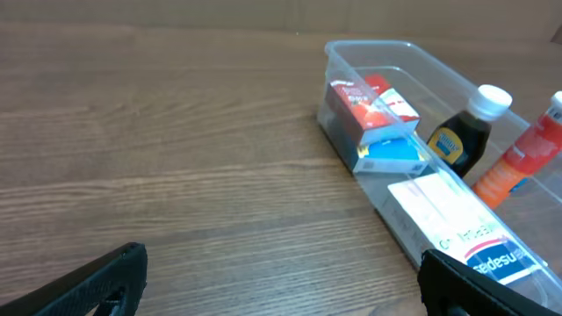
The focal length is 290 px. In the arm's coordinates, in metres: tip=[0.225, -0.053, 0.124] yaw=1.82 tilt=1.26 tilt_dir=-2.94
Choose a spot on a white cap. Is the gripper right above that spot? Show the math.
White cap: pixel (490, 100)
Going straight down, the gripper lands: below the image
Error right in the image ≈ 0.189 m
Error up in the image ≈ 0.172 m
Image right, in the arm's axes = (cos(yaw), sin(yaw)) = (cos(1.82), sin(1.82)) = (-0.247, 0.969)
Image up, in the arm's axes = (-sin(yaw), cos(yaw)) = (-0.969, -0.247)
Move = error right × image right + error up × image up = 0.189 × (-0.247, 0.969) + 0.172 × (-0.969, -0.247) = (-0.213, 0.141) m
Goal = tip + move = (0.225, -0.053) + (-0.213, 0.141) = (0.012, 0.088) m
Distance to move = √((-0.213)² + 0.141²) = 0.255 m
Lined up (within 0.02 m)? 0.255 ≥ 0.02, so no
